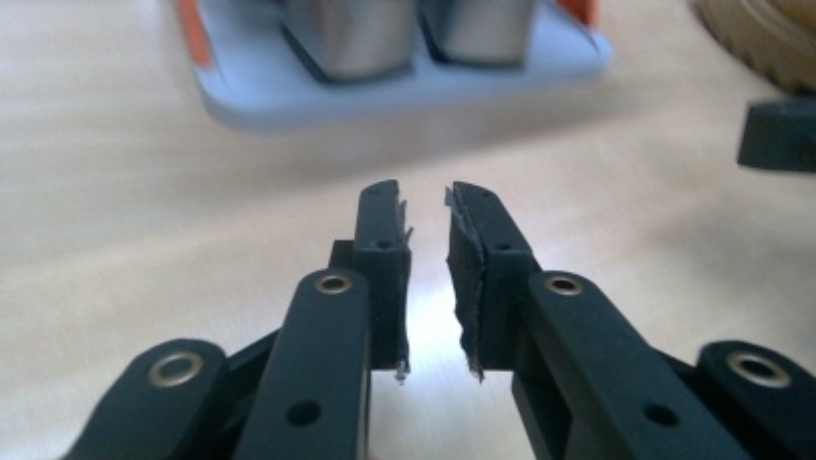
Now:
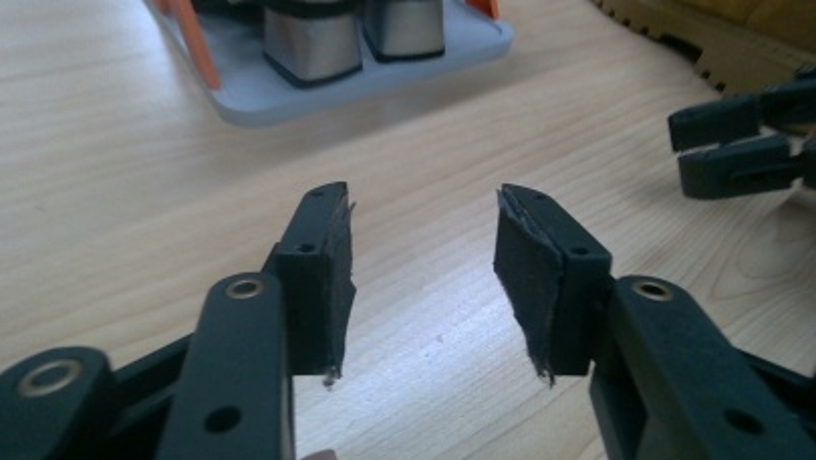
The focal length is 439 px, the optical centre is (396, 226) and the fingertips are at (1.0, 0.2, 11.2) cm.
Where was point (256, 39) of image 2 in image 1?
[275, 3]
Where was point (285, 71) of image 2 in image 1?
[306, 57]
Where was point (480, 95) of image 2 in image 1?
[561, 131]
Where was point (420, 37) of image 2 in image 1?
[496, 37]
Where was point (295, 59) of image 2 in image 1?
[322, 42]
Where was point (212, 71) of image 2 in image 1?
[202, 39]
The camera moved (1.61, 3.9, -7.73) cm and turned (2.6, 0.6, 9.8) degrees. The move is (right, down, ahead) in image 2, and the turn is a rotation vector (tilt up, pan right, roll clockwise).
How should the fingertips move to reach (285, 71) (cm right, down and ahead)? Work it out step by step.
In image 1: (306, 57)
Lens distortion: small
With the camera's turn undone = (306, 57) rotated by (-2.6, -0.6, -9.8) degrees = (277, 97)
Parallax in y = 97 - 71 = 26 px
Pixels from centre = 97 - 226 = -129 px
Depth = (focal length · move down - pixels from centre · move ahead) / parallax = (439 · 3.9 - (-129) · (-7.73)) / 26 = (1712.1 - 997.17) / 26 = 714.93 / 26 = 27.5 cm
Right of the camera = (x - centre x) · depth / focal length = (285 - 396) · 27.5 / 439 = -7.0 cm
Down from the camera = (y - centre y) · depth / focal length = (71 - 226) · 27.5 / 439 = -9.7 cm
Offset = (right, down, depth) - fingertips = (-7.0, -9.7, 27.5) - (1.0, 0.2, 11.2) = (-8.0, -9.9, 16.3) cm
Would the fingertips close on that exact spot? no
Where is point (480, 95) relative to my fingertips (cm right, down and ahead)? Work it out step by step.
In image 1: (561, 131)
Lens distortion: small
With the camera's turn undone = (561, 131) rotated by (-2.6, -0.6, -9.8) degrees = (538, 126)
Parallax in x = 538 - 480 = 58 px
Pixels from centre = 538 - 396 = 142 px
Depth = (focal length · move right - pixels from centre · move ahead) / parallax = (439 · 1.61 - 142 · (-7.73)) / 58 = (706.79 - (-1097.66)) / 58 = 1804.45 / 58 = 31.1 cm
Right of the camera = (x - centre x) · depth / focal length = (480 - 396) · 31.1 / 439 = 6.0 cm
Down from the camera = (y - centre y) · depth / focal length = (95 - 226) · 31.1 / 439 = -9.3 cm
Offset = (right, down, depth) - fingertips = (6.0, -9.3, 31.1) - (1.0, 0.2, 11.2) = (5.0, -9.5, 19.9) cm
Would the fingertips close on that exact spot? no
